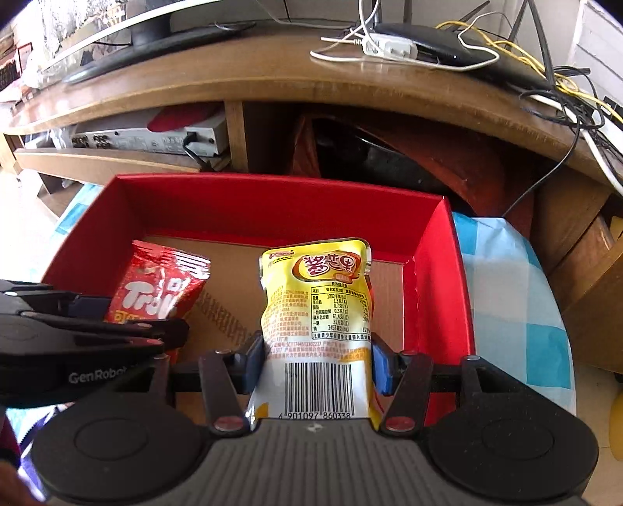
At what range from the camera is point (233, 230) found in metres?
0.23

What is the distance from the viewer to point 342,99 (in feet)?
0.59

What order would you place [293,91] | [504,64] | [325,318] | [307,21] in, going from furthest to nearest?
[307,21], [504,64], [293,91], [325,318]

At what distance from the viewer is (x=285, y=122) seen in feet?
0.94

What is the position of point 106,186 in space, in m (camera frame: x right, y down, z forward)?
(-0.181, -0.073, 0.197)

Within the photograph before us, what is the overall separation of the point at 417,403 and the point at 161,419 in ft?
0.20

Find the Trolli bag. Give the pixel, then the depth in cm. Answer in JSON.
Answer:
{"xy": [160, 288], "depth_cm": 16.9}

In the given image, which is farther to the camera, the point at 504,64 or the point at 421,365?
the point at 504,64

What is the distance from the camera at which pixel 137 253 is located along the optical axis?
182mm

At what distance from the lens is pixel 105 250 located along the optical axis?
8.05 inches

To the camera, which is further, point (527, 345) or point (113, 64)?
point (113, 64)

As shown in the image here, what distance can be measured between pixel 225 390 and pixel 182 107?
336mm

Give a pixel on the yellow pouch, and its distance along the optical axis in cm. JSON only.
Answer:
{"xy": [315, 311], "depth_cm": 12.7}

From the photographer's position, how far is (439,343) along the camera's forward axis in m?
0.16

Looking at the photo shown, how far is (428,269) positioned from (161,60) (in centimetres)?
42.2

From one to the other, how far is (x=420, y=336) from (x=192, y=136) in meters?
0.28

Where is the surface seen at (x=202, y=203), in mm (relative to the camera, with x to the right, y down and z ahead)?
(-89, -53, 214)

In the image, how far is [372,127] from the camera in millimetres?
264

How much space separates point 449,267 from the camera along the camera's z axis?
160mm
